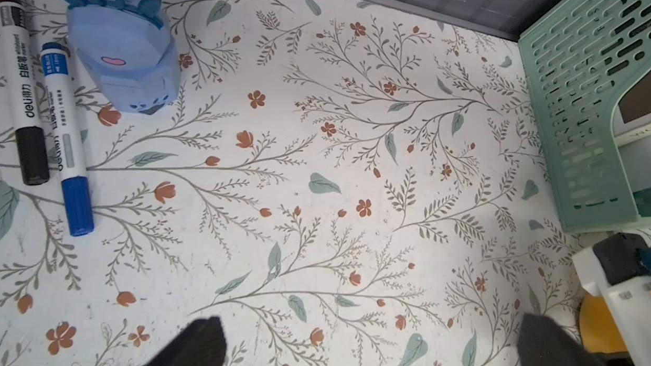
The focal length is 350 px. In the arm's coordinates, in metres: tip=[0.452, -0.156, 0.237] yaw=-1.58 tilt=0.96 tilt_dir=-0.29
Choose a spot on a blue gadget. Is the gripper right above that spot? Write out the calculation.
Blue gadget: pixel (120, 35)
Spot straight below the gripper: (266, 318)
Offset right in the image ≈ -0.117 m
Offset up in the image ≈ 0.151 m
Image right, in the arm's axes = (cos(yaw), sin(yaw)) = (cos(-1.58), sin(-1.58)) = (-0.009, -1.000)
Image up, in the arm's axes = (-sin(yaw), cos(yaw)) = (1.000, -0.009)
Move = offset right × image right + offset up × image up = -0.117 × (-0.009, -1.000) + 0.151 × (1.000, -0.009) = (0.152, 0.116) m
Goal = tip + move = (0.452, -0.156) + (0.152, 0.116) = (0.604, -0.040) m
Distance to move = √(0.152² + 0.116²) = 0.191 m
Lined up (within 0.02 m)? 0.191 ≥ 0.02, so no
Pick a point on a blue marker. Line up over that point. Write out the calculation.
Blue marker: pixel (54, 53)
Spot straight below the gripper: (266, 318)
Offset right in the image ≈ -0.181 m
Offset up in the image ≈ 0.172 m
Image right, in the arm's axes = (cos(yaw), sin(yaw)) = (cos(-1.58), sin(-1.58)) = (-0.009, -1.000)
Image up, in the arm's axes = (-sin(yaw), cos(yaw)) = (1.000, -0.009)
Move = offset right × image right + offset up × image up = -0.181 × (-0.009, -1.000) + 0.172 × (1.000, -0.009) = (0.174, 0.179) m
Goal = tip + move = (0.452, -0.156) + (0.174, 0.179) = (0.626, 0.023) m
Distance to move = √(0.174² + 0.179²) = 0.250 m
Already lined up (within 0.02 m)? 0.250 ≥ 0.02, so no
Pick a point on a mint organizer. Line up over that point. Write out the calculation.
Mint organizer: pixel (638, 7)
Spot straight below the gripper: (266, 318)
Offset right in the image ≈ 0.313 m
Offset up in the image ≈ 0.262 m
Image right, in the arm's axes = (cos(yaw), sin(yaw)) = (cos(-1.58), sin(-1.58)) = (-0.009, -1.000)
Image up, in the arm's axes = (-sin(yaw), cos(yaw)) = (1.000, -0.009)
Move = offset right × image right + offset up × image up = 0.313 × (-0.009, -1.000) + 0.262 × (1.000, -0.009) = (0.259, -0.315) m
Goal = tip + move = (0.452, -0.156) + (0.259, -0.315) = (0.711, -0.471) m
Distance to move = √(0.259² + (-0.315)²) = 0.408 m
Already lined up (within 0.02 m)? 0.408 ≥ 0.02, so no
